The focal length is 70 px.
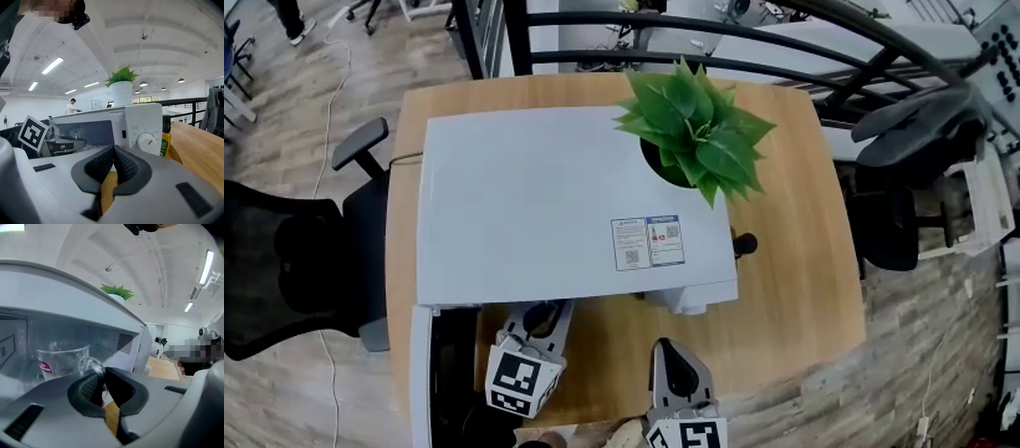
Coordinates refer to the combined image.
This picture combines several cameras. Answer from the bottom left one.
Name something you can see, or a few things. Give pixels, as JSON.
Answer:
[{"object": "clear glass cup", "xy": [59, 362]}]

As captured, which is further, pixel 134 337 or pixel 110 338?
pixel 110 338

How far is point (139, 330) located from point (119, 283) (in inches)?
175.56

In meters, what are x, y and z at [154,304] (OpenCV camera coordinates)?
(3.854, -2.789, 5.200)

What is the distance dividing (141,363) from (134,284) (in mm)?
4487

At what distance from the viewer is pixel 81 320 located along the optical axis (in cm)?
5.8

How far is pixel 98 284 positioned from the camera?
3.441 m

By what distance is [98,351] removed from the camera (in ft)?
0.946

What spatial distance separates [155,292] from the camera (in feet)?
11.465

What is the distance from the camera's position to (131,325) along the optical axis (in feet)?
0.424

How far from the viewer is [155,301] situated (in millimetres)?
4591

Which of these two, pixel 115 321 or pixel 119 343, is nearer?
pixel 115 321

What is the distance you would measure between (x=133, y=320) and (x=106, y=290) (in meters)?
0.199

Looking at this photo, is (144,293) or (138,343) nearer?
(138,343)

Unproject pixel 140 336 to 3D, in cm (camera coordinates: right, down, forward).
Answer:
(8.4, 0.2, 18.8)

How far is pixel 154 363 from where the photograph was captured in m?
0.544

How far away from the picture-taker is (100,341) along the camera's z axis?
28.2 centimetres

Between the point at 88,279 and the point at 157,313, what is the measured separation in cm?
625.5
